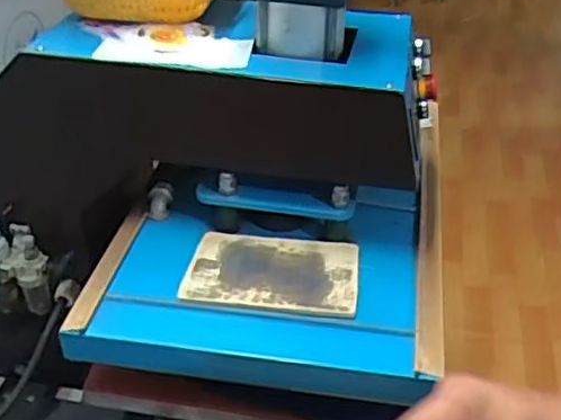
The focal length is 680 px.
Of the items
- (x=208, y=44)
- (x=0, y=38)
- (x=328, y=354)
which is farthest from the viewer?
(x=0, y=38)

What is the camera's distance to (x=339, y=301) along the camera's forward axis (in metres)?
0.78

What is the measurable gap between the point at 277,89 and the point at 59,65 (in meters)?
0.25

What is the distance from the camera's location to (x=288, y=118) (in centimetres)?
79.6

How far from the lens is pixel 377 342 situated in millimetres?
737

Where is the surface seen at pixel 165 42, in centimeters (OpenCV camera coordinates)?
(-13.5, -19.7, 79.7)

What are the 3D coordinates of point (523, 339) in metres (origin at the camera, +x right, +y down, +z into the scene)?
(0.702, 0.374, 1.953)

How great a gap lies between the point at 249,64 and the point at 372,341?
33.3 centimetres

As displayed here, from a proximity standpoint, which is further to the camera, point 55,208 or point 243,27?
point 55,208

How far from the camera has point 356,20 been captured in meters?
0.89

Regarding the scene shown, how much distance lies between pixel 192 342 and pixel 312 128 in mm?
281

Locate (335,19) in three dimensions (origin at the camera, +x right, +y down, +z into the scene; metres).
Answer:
(0.063, -0.220, 0.775)

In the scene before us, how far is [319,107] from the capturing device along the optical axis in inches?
30.25

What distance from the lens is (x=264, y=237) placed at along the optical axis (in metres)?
0.87

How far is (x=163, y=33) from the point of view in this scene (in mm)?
814

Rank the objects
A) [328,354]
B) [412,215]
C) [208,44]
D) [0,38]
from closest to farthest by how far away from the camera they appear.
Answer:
1. [328,354]
2. [208,44]
3. [412,215]
4. [0,38]

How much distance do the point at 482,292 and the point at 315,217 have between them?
4.256 ft

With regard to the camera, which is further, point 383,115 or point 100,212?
point 100,212

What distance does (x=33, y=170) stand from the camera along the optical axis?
892 millimetres

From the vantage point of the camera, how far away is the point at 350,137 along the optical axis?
82.3 centimetres

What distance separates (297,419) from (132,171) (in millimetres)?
367

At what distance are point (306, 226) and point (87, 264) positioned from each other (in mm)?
320
